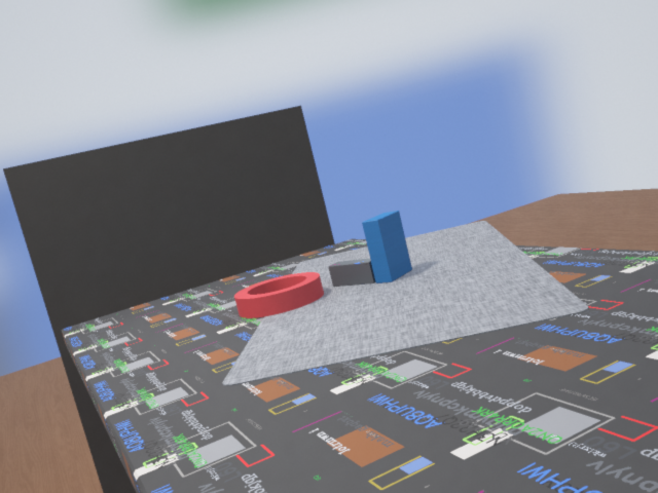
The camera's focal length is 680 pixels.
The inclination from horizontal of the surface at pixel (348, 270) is 89°.
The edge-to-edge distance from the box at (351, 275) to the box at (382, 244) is 4 millimeters.
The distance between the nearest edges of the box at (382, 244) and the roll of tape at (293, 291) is 66 millimeters.
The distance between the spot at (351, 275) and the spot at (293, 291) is 89 millimeters.
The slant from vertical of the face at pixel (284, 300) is 0°.
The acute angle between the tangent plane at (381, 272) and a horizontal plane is 90°.
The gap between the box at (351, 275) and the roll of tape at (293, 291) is 16 millimeters.
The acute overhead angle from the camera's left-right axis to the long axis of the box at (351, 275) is 37°.
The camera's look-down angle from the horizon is 8°.
